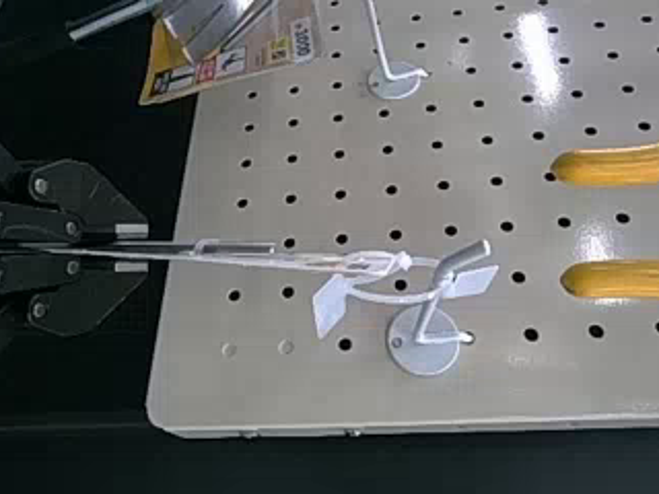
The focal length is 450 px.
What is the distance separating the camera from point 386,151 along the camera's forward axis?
0.891 feet

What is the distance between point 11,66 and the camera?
255mm

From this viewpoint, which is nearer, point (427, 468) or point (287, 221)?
point (427, 468)

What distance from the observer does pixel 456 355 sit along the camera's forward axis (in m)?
0.206

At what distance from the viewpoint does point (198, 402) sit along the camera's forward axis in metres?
0.215

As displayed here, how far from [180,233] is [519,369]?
0.194 m

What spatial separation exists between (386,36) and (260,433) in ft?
0.880

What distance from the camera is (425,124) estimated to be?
0.894 feet

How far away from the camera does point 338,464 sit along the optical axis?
0.679 ft

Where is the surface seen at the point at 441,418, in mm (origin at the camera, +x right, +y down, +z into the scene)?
(49, 76, 198)

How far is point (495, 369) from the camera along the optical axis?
20.4 cm

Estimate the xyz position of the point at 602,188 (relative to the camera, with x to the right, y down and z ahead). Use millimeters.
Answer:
(145, -31, 238)

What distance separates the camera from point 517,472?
0.196m

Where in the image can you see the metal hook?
[439,309]

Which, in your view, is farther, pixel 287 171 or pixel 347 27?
pixel 347 27

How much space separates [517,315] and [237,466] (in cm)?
15.1

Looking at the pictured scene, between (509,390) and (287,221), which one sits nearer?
(509,390)

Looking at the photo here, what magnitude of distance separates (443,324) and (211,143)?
0.184m
